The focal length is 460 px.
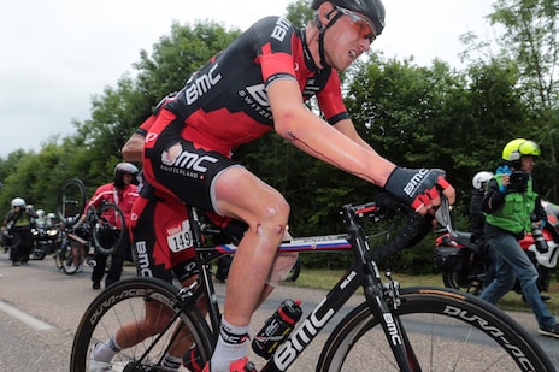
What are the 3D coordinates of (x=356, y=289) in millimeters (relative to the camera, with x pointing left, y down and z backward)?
(-312, 421, -1838)

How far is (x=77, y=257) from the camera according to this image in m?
12.3

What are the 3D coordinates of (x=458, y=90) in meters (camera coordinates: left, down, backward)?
(-5.93, -3.15, -14.97)

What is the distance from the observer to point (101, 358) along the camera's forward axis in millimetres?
2582

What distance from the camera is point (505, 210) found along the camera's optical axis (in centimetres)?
498

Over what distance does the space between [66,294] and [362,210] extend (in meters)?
7.91

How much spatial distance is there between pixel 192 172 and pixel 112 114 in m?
30.2

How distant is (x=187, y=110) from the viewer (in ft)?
7.68

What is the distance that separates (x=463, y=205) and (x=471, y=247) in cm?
681

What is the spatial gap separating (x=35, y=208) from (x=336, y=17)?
133 feet

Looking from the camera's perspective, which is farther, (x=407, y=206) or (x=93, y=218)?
(x=93, y=218)

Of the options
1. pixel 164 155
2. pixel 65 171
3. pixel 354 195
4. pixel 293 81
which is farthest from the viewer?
pixel 65 171

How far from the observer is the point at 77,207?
15718 mm

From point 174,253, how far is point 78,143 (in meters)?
42.2

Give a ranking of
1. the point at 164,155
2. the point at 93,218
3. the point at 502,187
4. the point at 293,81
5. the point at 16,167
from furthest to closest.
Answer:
the point at 16,167
the point at 93,218
the point at 502,187
the point at 164,155
the point at 293,81

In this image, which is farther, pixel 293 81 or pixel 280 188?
pixel 280 188

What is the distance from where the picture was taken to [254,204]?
1925mm

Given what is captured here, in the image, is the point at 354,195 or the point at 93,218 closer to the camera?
the point at 93,218

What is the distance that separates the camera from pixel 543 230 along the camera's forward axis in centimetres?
659

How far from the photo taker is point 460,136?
14.8m

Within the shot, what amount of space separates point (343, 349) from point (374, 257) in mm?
394

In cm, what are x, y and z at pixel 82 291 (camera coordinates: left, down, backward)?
(360, 196, -869)

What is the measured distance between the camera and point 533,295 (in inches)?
180
